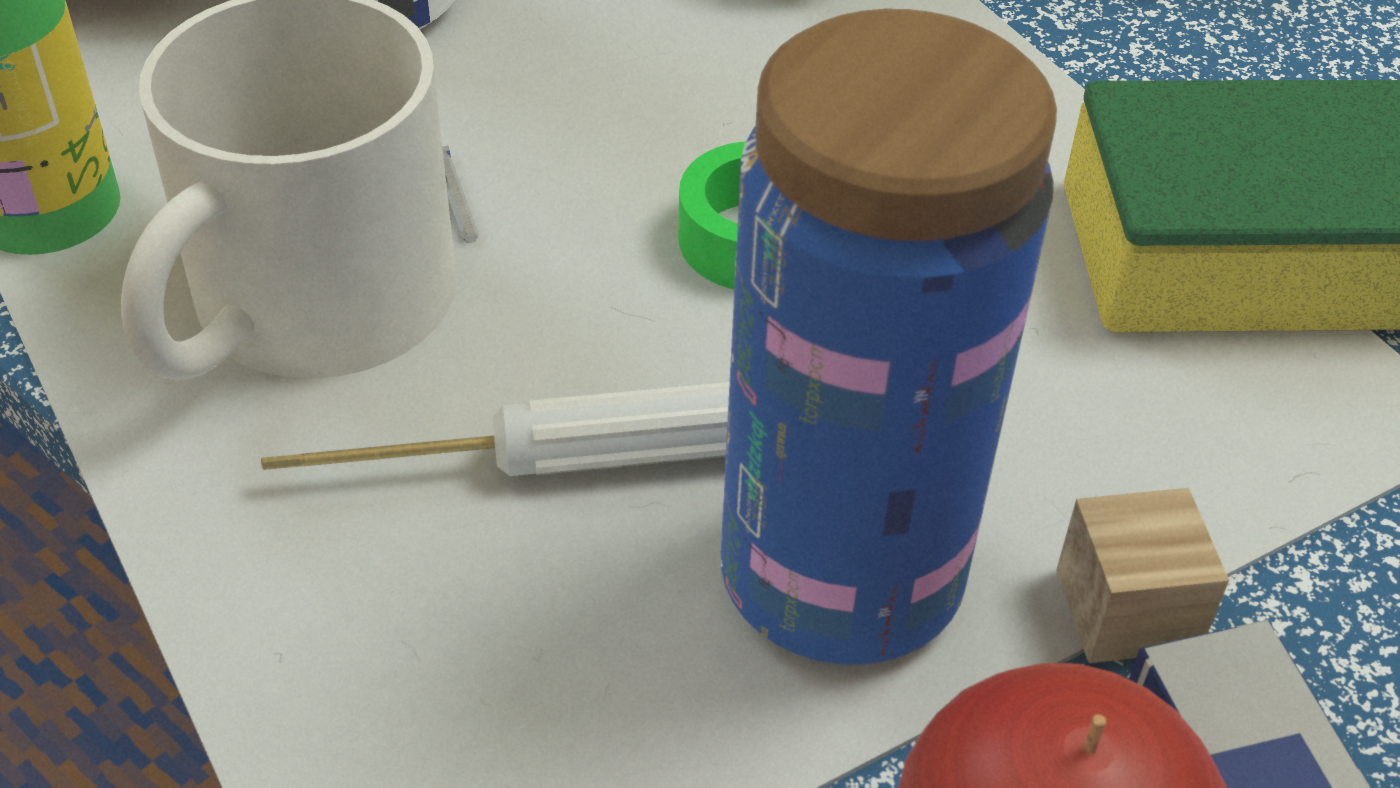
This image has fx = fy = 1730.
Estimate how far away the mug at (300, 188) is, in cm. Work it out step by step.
Real size ≈ 7.3 cm
Endpoints: (164, 189), (446, 187)
Apparent size = √((446 − 164)² + (189 − 187)²) = 282 px
Depth = focal length × real size / apparent size = 1730 × 7.3 / 282 = 44.8 cm
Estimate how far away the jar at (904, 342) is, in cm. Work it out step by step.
Real size ≈ 5.9 cm
Endpoints: (734, 304), (1014, 367)
Apparent size = √((1014 − 734)² + (367 − 304)²) = 287 px
Depth = focal length × real size / apparent size = 1730 × 5.9 / 287 = 35.6 cm
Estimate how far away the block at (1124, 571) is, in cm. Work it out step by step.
Real size ≈ 3.8 cm
Endpoints: (1064, 592), (1211, 542)
Apparent size = √((1211 − 1064)² + (592 − 542)²) = 155 px
Depth = focal length × real size / apparent size = 1730 × 3.8 / 155 = 42.4 cm
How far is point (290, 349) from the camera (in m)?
0.475
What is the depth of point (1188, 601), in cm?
41.0
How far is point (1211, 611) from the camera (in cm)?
41.5
